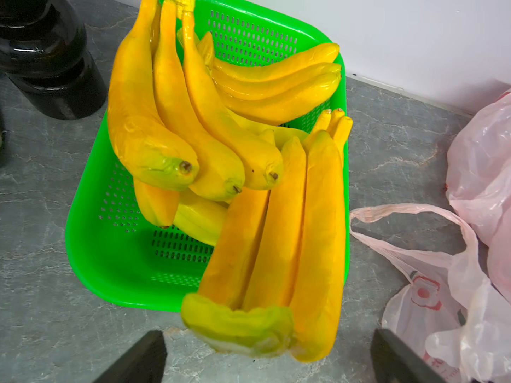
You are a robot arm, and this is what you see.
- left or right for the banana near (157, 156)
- Left
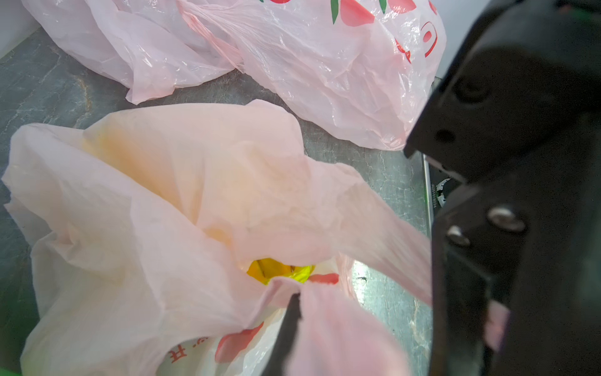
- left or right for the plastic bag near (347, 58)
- Right
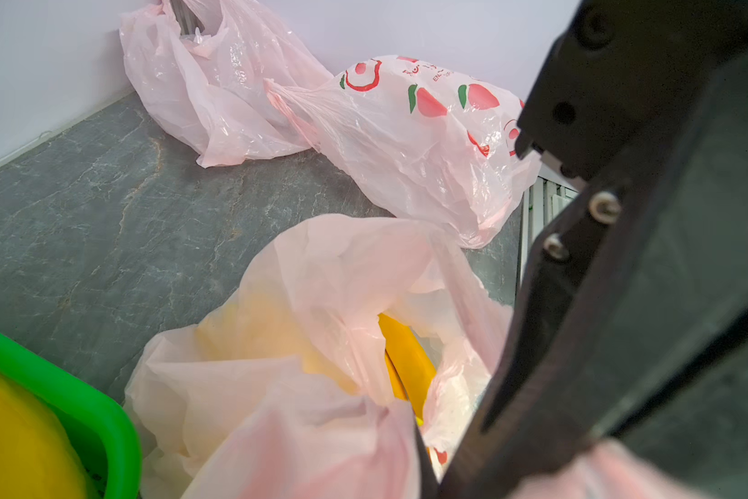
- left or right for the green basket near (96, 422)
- Left
